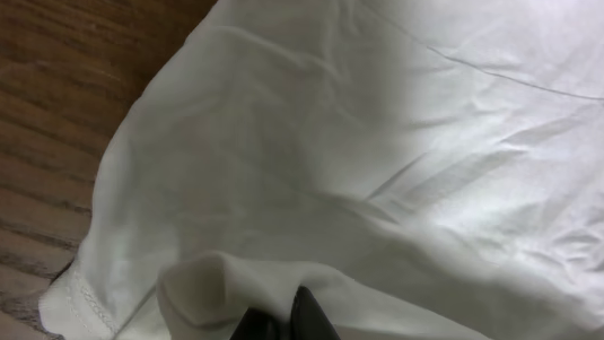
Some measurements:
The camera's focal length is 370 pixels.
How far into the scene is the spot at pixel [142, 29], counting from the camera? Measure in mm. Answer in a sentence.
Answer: The z-distance from the camera to the spot at pixel [142, 29] is 120 mm.
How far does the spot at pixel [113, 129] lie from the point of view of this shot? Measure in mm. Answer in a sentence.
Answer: The range from the camera to the spot at pixel [113, 129] is 120 mm.
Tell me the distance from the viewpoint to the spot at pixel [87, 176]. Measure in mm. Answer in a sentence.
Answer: The camera sees the spot at pixel [87, 176] at a depth of 118 mm.
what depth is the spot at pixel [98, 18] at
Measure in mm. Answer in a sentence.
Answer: From the look of it, the spot at pixel [98, 18] is 116 mm from the camera.
